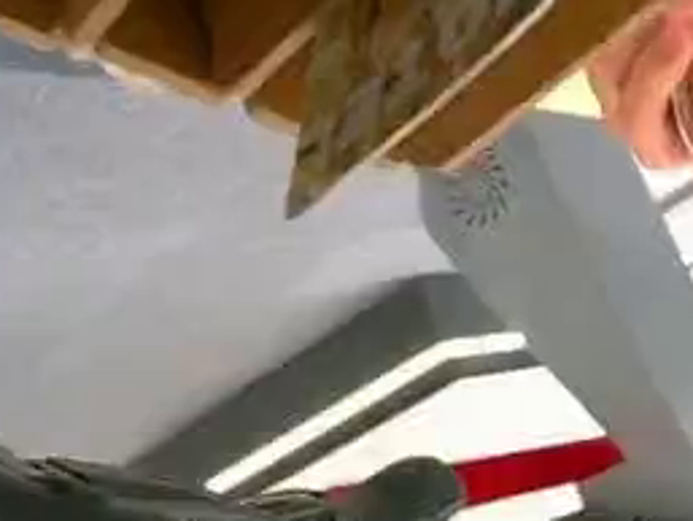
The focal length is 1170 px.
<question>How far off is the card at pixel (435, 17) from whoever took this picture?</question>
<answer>Approximately 0.5 ft.</answer>
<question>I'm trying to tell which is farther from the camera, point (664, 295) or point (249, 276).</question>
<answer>Point (249, 276).</answer>
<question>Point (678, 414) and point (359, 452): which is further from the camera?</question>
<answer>Point (359, 452).</answer>
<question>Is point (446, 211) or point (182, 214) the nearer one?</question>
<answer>Point (446, 211).</answer>
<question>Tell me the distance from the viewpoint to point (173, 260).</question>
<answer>Approximately 8.0 ft.</answer>
